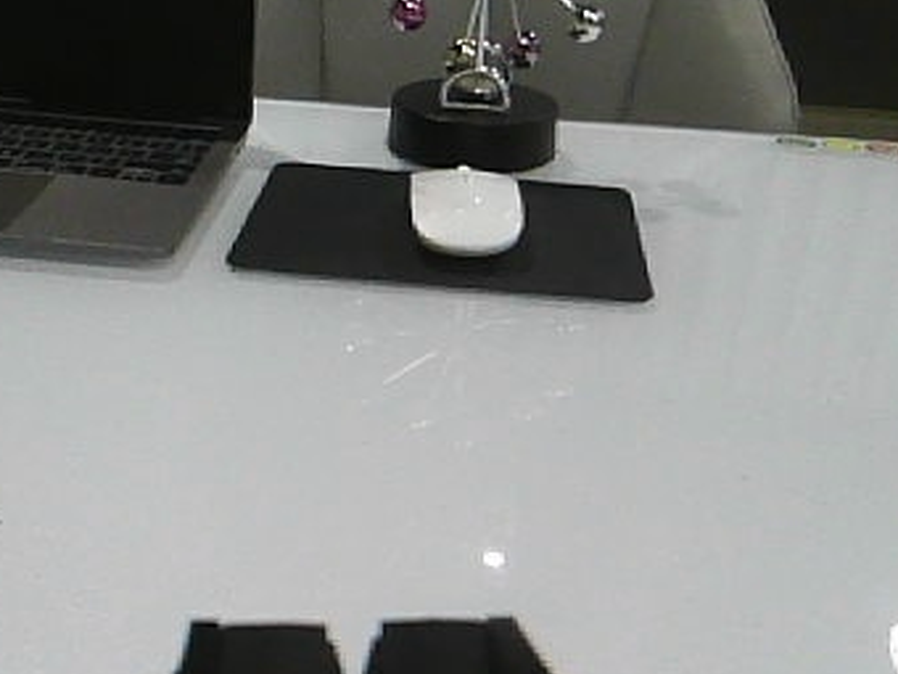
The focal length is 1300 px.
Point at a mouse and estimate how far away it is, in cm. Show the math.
Pixel: (466, 207)
Edge pixels: (410, 212), (524, 212)
Size in pixels = 524 - 410 = 114 px
Real size: about 5.8 cm
Distance = focal length * real size / size in pixels = 1300 * 5.8 / 114 = 66.1 cm
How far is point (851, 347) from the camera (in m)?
0.585
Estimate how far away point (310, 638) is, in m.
0.113
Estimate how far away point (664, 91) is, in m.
0.981
